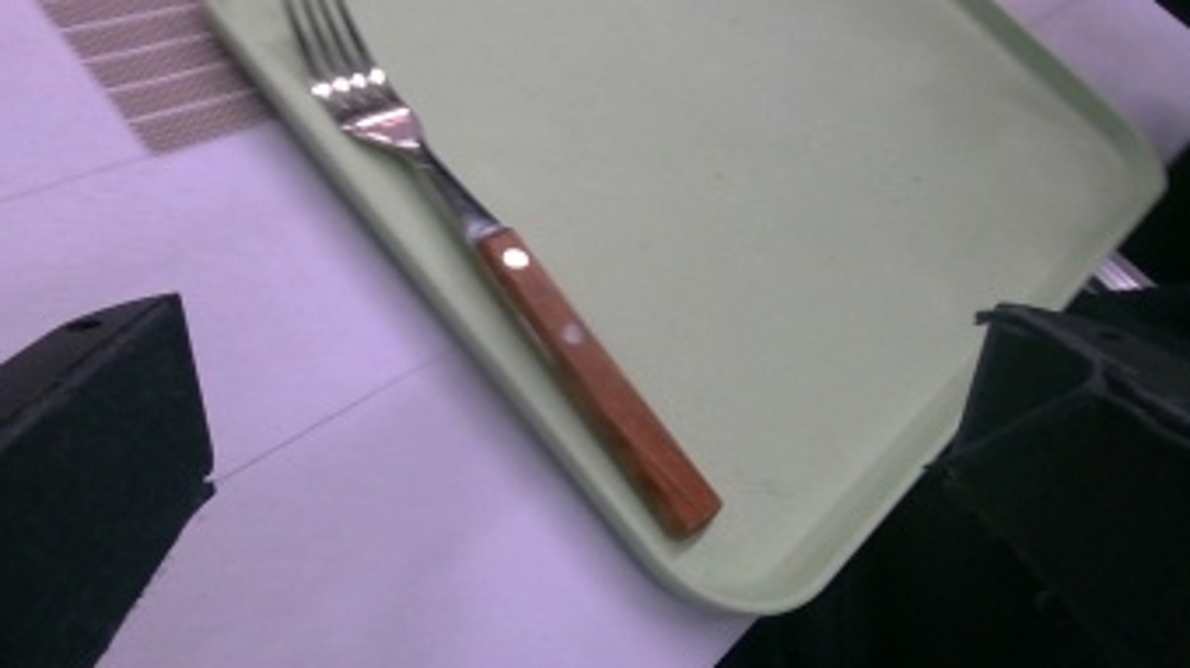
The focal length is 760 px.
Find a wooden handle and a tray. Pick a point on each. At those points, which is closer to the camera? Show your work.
Wooden handle: at (673, 491), depth: about 19.8 cm
Tray: at (799, 162), depth: about 29.7 cm
Depths: 19.8 < 29.7
Closer: wooden handle
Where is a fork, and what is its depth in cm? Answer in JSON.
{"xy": [355, 92], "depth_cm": 23.9}
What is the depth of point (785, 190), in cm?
28.6
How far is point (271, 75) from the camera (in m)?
0.23
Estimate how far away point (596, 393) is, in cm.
20.4
